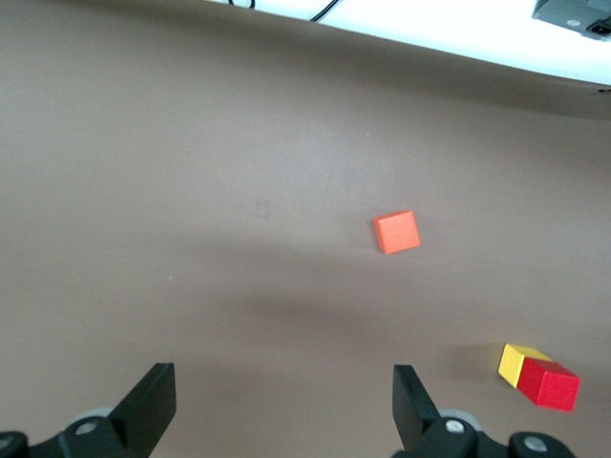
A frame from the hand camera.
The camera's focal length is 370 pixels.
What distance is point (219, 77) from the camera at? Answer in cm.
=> I'd say 53.4 cm.
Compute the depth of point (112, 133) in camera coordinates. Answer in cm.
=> Point (112, 133) sits about 54.2 cm away.
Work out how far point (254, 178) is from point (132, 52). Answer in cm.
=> Looks like 25.2 cm.
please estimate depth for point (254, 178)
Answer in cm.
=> Depth: 54.8 cm.
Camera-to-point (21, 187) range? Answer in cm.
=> Somewhere near 55.1 cm.
